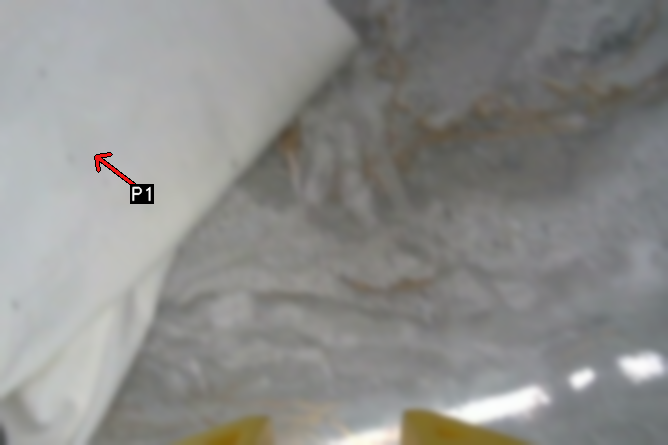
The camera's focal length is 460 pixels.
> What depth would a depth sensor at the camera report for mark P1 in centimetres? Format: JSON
{"value_cm": 21.0}
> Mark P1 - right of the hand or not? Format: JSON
{"value": false}
